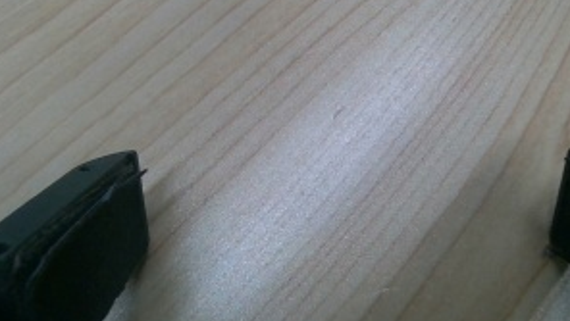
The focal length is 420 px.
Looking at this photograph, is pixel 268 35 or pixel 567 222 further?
pixel 268 35

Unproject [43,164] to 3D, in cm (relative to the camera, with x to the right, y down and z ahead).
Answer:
(-6.1, 0.1, 10.8)

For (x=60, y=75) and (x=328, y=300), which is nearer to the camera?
(x=328, y=300)

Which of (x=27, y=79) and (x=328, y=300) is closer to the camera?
(x=328, y=300)

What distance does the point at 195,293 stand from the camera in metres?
0.10

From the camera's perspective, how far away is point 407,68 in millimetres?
111

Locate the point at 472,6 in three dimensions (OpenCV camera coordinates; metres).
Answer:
(0.055, -0.045, 0.117)

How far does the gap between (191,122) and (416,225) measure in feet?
0.20

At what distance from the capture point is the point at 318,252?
9.7 centimetres

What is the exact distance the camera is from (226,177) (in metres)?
0.10

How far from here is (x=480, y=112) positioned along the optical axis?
0.346ft

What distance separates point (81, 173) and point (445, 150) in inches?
3.18

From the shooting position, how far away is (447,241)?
0.313 ft

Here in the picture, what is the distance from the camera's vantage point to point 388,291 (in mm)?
93

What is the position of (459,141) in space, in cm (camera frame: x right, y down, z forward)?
(4.4, -0.5, 10.3)

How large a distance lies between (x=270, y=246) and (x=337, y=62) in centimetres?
5.2

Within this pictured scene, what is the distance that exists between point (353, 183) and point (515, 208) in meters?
0.04

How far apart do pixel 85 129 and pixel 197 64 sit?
3.4cm

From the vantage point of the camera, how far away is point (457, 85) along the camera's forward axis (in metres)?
0.11

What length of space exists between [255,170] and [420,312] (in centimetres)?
5.0

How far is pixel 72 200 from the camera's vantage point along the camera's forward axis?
0.07 metres
